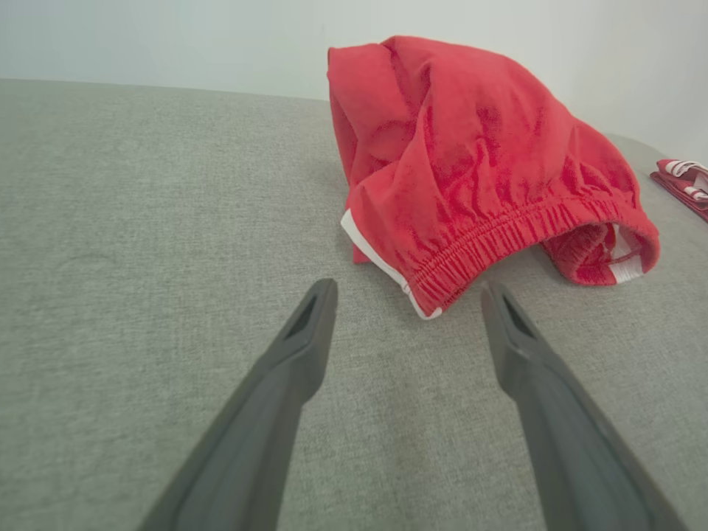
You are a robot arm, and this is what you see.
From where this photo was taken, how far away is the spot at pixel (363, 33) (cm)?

50.9 centimetres

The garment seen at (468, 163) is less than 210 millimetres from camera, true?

yep

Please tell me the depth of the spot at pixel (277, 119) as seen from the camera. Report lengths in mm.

309 millimetres

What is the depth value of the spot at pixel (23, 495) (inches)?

4.3 inches

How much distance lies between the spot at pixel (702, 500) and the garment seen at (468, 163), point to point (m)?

0.192 metres

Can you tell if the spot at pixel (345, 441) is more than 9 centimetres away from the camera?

yep

